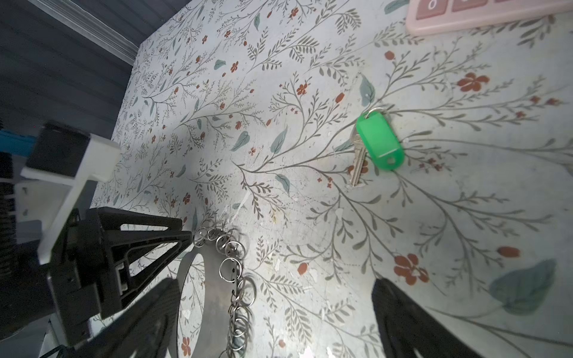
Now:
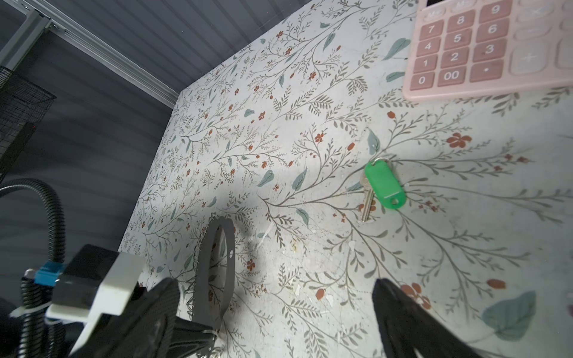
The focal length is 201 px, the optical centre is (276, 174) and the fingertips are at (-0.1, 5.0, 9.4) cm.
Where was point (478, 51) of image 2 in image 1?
out of view
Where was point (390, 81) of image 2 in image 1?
[390, 12]
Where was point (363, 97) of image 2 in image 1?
[356, 35]
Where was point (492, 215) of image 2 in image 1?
[509, 172]
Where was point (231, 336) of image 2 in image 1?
[206, 314]
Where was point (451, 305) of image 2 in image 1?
[453, 276]
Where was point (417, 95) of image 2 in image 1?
[425, 25]
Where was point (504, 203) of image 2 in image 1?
[525, 157]
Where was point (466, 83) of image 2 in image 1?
[490, 4]
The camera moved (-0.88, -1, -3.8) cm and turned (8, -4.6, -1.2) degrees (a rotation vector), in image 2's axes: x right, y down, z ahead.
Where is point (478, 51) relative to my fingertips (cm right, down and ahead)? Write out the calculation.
Same point in image 1: out of view, so can't triangulate
Estimated depth ≈ 16.8 cm
Right of the camera ≈ 17.0 cm
Down from the camera ≈ -9.7 cm
From the fingertips = (right, down, depth) − fingertips = (17.0, -9.7, 16.8) − (-0.1, 5.0, 9.4) = (17.1, -14.7, 7.4) cm
Would closing now pinch that exact spot? no
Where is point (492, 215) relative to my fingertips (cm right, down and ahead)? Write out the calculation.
Same point in image 1: (509, 172)
Lens distortion: small
With the camera's turn undone = (509, 172) rotated by (-8, 4.6, 1.2) degrees = (553, 207)
Disparity in x = 553 − 492 = 61 px
Pixels from centre = 553 − 276 = 277 px
Depth = (focal length × move right − pixels from centre × move ahead) / disparity = (201 × (-0.88) − 277 × (-3.8)) / 61 = (-176.88 − (-1052.6)) / 61 = 875.72 / 61 = 14.4 cm
Right of the camera ≈ 15.6 cm
Down from the camera ≈ 2.7 cm
From the fingertips = (right, down, depth) − fingertips = (15.6, 2.7, 14.4) − (-0.1, 5.0, 9.4) = (15.7, -2.3, 5.0) cm
Would closing now pinch that exact spot? no
